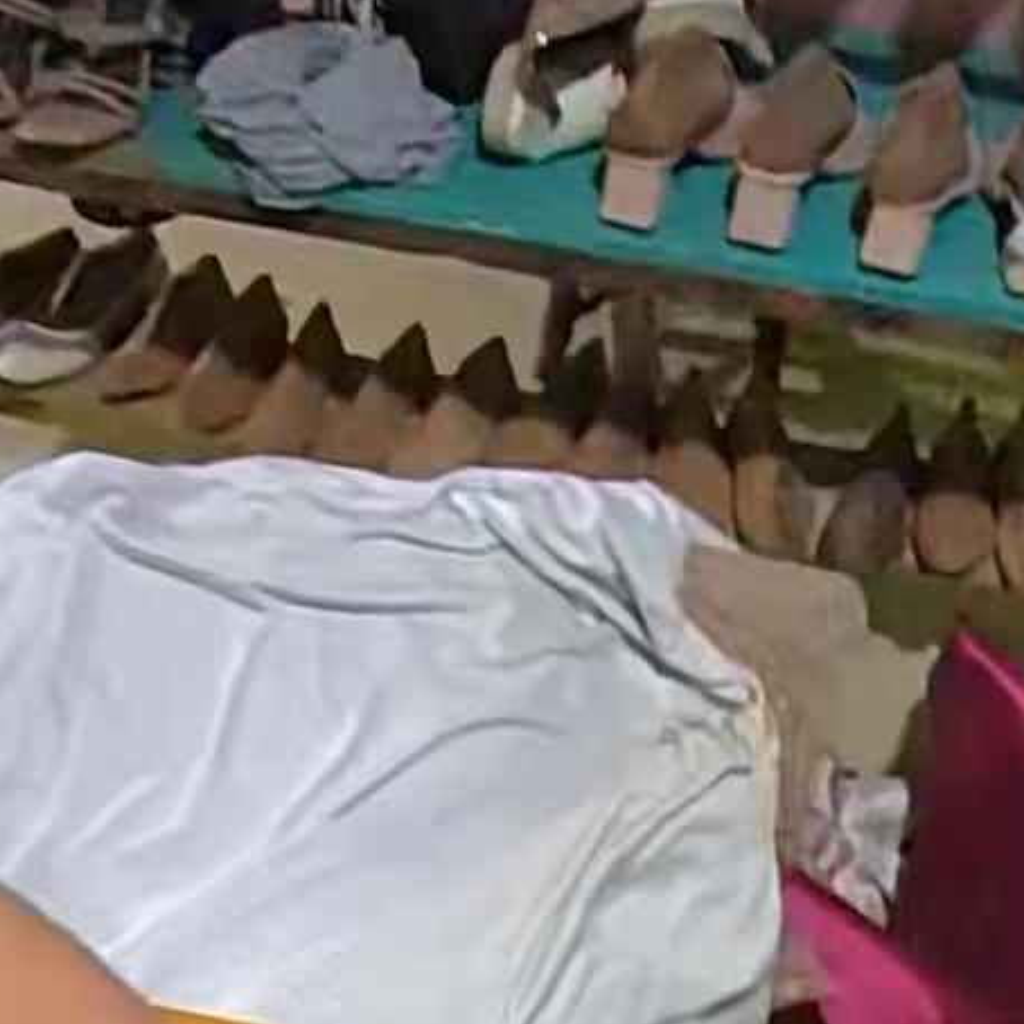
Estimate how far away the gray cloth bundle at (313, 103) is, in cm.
122.3
